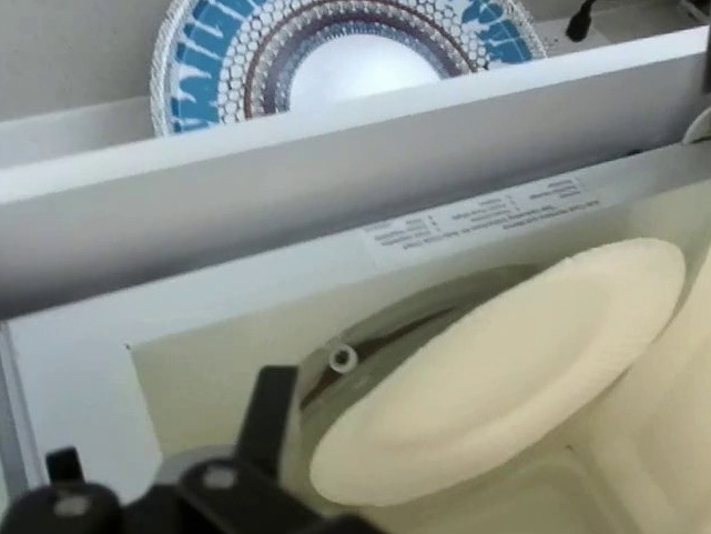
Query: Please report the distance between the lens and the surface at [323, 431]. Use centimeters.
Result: around 39.5 cm
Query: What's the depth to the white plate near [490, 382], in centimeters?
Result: around 45.8 cm
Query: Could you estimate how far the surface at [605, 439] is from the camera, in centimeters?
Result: around 59.6 cm
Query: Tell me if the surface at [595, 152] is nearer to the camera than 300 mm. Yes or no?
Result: no
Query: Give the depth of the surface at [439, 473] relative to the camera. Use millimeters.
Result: around 510 mm
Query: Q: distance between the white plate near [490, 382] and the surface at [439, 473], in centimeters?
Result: around 8.7 cm
